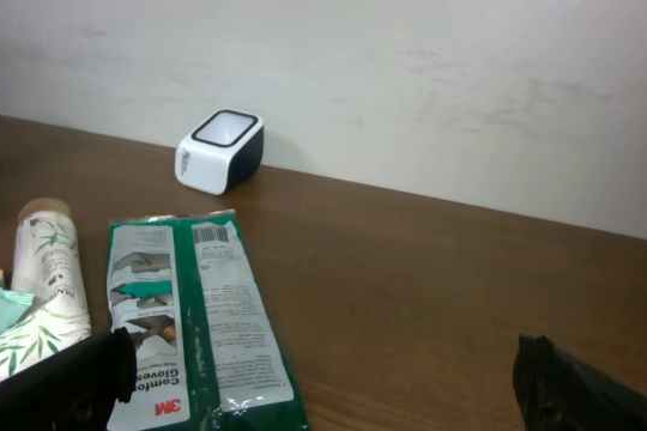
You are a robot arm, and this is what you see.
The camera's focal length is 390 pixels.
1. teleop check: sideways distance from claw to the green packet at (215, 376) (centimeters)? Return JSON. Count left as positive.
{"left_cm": 7.0}
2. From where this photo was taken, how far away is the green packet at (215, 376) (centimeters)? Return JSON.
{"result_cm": 27.1}
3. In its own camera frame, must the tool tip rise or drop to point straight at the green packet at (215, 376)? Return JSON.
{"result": "down"}
